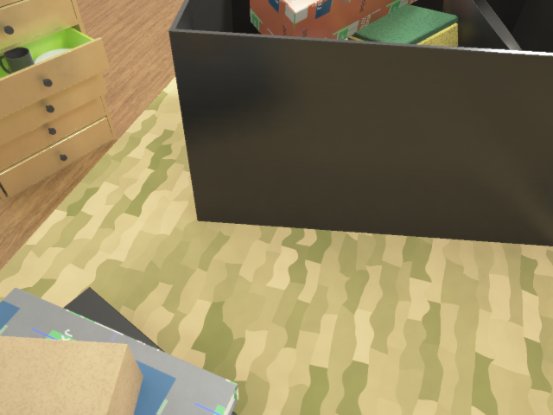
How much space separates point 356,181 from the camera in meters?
0.432

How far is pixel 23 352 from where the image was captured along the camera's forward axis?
24.4cm

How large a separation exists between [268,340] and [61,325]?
17.5 centimetres

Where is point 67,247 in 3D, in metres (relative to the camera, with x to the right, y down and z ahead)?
(-0.220, 0.042, 0.461)

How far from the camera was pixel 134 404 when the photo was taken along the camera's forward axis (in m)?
0.270

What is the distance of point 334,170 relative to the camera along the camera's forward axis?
423 millimetres

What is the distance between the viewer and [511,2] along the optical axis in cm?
58.0

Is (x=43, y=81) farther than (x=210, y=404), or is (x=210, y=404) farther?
(x=43, y=81)

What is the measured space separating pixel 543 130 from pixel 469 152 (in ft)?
0.198

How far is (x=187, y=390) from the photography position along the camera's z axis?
0.921 feet

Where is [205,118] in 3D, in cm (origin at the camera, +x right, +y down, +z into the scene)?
(-6.3, -7.9, 38.8)

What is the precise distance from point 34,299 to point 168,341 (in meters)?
0.122

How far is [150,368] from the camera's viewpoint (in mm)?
289

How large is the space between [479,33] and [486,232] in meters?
0.206

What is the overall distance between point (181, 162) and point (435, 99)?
1.059 feet

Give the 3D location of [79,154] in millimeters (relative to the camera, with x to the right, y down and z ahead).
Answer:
(-848, -229, 1883)

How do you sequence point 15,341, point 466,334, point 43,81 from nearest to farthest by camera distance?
point 15,341 → point 466,334 → point 43,81

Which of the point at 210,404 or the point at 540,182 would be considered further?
the point at 540,182

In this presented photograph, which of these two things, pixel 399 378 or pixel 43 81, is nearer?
pixel 399 378

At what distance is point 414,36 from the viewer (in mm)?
398

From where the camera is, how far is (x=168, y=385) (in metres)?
0.282

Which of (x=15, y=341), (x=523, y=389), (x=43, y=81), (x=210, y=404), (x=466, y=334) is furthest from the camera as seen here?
(x=43, y=81)

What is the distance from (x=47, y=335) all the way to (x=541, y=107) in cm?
41.6
